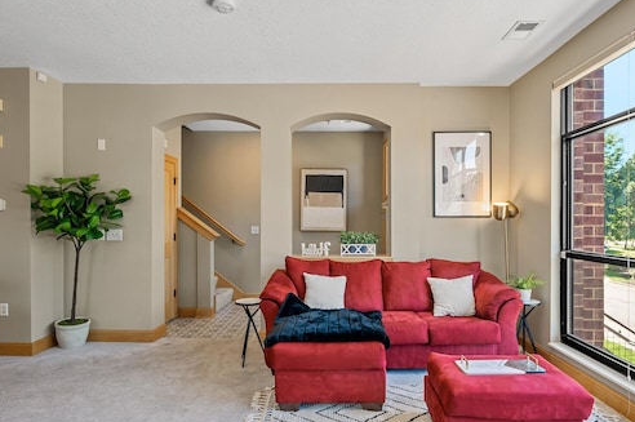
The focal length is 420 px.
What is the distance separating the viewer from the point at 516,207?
4370mm

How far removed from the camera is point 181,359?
3.89 meters

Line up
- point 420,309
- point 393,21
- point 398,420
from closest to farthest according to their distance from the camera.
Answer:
point 398,420, point 393,21, point 420,309

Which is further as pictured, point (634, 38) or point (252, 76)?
point (252, 76)

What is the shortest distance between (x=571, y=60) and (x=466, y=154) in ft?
4.46

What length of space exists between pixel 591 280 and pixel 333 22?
2.86 m

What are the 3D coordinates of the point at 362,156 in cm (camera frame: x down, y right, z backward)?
(-87, 72, -689)

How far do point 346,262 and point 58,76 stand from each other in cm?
349

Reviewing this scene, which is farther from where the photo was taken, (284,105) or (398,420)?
(284,105)

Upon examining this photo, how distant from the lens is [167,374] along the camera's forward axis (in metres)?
3.50

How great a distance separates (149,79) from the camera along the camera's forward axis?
444cm

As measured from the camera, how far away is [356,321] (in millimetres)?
3047

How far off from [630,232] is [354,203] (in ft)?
14.1

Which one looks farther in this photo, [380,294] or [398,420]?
[380,294]

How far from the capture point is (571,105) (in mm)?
3675

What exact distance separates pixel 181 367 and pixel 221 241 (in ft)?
11.4

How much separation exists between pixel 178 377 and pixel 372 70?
3292 mm

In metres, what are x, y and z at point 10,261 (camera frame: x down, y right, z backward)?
(0.49, -2.98, -4.12)

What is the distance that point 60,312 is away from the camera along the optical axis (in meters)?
4.47

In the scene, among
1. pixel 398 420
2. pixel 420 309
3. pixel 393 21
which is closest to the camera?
pixel 398 420

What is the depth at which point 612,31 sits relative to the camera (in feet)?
9.73

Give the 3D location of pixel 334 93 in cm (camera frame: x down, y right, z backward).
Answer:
(-124, 19, -455)

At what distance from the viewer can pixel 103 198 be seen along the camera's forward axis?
14.4 ft
